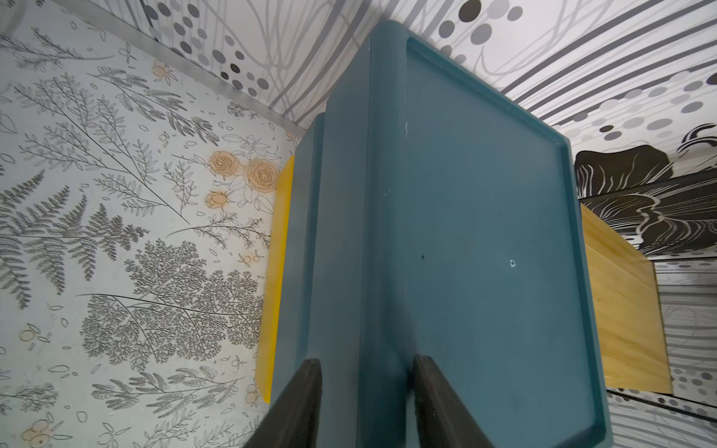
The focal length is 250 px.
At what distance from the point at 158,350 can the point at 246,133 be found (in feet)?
0.742

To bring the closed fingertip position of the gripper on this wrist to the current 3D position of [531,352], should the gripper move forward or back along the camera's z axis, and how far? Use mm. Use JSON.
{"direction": "forward", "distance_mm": 45}

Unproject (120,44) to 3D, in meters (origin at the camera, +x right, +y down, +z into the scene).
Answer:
(-0.243, -0.170, 0.250)

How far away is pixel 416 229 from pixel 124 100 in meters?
0.309

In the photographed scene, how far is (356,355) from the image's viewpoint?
8.9cm

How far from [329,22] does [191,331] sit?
0.989 ft

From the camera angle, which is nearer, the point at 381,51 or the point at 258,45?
the point at 381,51

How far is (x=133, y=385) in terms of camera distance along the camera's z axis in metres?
0.214

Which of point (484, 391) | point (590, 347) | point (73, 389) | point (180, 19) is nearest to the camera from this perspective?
point (484, 391)

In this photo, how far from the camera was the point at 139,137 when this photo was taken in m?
0.244

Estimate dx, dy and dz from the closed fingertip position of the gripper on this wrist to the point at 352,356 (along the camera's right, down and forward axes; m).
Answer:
(-0.004, -0.006, -0.004)

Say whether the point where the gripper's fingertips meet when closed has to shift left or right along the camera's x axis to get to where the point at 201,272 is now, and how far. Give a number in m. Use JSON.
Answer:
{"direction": "left", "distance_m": 0.163}

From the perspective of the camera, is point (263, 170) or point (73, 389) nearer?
point (73, 389)

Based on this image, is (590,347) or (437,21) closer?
(590,347)

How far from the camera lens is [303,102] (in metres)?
0.315

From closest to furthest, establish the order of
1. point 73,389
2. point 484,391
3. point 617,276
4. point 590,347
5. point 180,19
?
point 484,391 < point 590,347 < point 73,389 < point 180,19 < point 617,276

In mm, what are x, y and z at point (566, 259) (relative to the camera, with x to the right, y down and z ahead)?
(146, 23, 180)

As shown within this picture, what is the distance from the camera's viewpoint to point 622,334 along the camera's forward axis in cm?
34.7

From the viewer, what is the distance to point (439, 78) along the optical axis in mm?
148

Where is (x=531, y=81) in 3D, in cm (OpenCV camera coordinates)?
(16.2, -13.0, 24.1)

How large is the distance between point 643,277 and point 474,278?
0.548 m

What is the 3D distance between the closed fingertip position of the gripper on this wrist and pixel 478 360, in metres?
0.059

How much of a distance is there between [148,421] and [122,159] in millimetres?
221

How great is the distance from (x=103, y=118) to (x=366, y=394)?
321 millimetres

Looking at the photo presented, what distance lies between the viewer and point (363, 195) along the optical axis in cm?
10.7

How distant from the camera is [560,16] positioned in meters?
0.192

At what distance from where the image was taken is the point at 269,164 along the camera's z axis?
0.305 m
